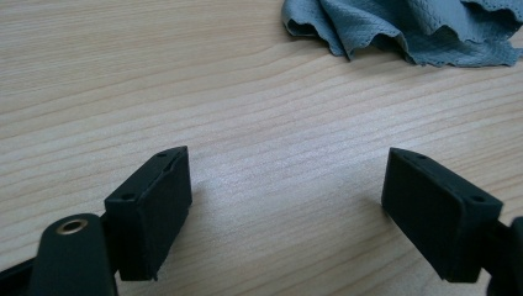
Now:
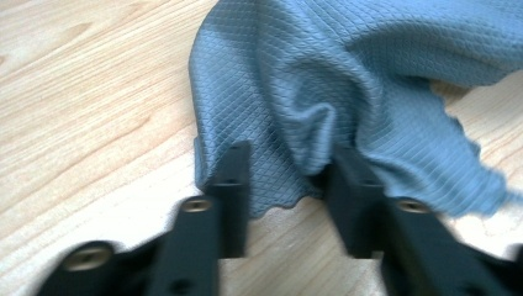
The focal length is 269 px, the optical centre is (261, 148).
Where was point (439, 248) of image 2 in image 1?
on the gripper
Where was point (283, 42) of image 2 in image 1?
out of view
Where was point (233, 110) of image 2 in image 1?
out of view
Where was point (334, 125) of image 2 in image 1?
out of view
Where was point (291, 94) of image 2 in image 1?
out of view
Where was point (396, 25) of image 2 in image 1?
out of view
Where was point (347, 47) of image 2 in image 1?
out of view
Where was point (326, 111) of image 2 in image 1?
out of view
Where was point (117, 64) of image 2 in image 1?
out of view
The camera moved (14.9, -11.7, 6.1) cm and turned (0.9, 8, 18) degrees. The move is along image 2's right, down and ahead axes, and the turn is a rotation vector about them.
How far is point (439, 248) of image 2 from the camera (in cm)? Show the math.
In image 1: it moves with the camera, so can't triangulate
Depth by eye ≈ 5.3 cm
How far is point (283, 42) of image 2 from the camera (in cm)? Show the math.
In image 1: out of view, so can't triangulate
Depth by eye ≈ 8.6 cm
